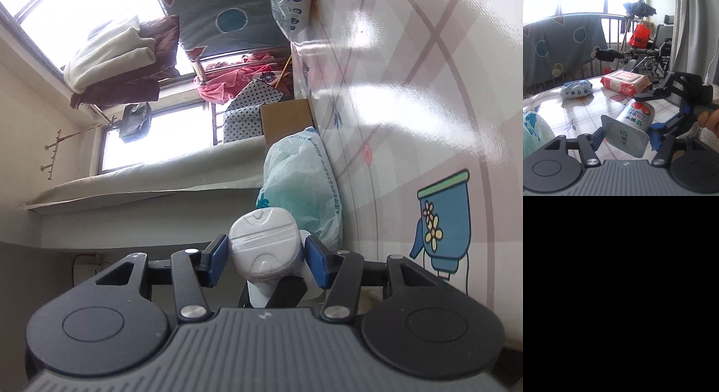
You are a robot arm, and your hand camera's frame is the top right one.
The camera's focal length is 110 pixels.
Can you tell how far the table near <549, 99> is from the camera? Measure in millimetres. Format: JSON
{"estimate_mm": 392}
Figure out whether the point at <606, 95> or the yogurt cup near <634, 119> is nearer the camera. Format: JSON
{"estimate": "yogurt cup near <634, 119>"}
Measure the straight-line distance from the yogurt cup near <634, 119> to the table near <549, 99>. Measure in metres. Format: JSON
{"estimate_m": 0.403}
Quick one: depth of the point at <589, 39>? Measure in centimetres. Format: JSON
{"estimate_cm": 131.0}
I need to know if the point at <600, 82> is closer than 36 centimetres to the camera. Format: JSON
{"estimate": false}
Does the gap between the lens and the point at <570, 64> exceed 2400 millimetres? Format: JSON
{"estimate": false}
